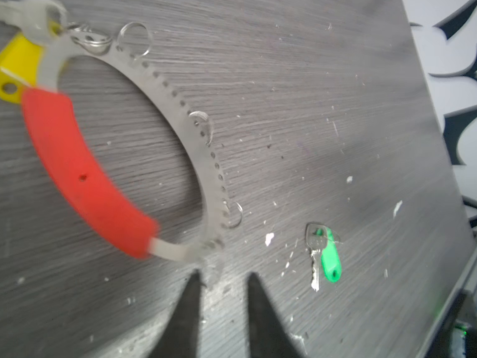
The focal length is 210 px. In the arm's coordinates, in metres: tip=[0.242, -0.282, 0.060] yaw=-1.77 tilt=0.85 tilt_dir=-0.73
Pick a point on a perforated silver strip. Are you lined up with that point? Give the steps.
Perforated silver strip: pixel (137, 69)
Where the gripper would land if it went straight down: (181, 268)
Gap right in the image ≈ -0.038 m
Gap up in the image ≈ 0.118 m
Image right, in the arm's axes = (cos(yaw), sin(yaw)) = (cos(-1.77), sin(-1.77)) = (-0.198, -0.980)
Image up, in the arm's axes = (-sin(yaw), cos(yaw)) = (0.980, -0.198)
Move = gap right · image right + gap up · image up = -0.038 · (-0.198, -0.980) + 0.118 · (0.980, -0.198) = (0.123, 0.014) m
New position = tip + move = (0.242, -0.282) + (0.123, 0.014) = (0.365, -0.268) m
Length of the move = √(0.123² + 0.014²) = 0.124 m
Lined up (within 0.02 m)? 0.124 ≥ 0.02, so no
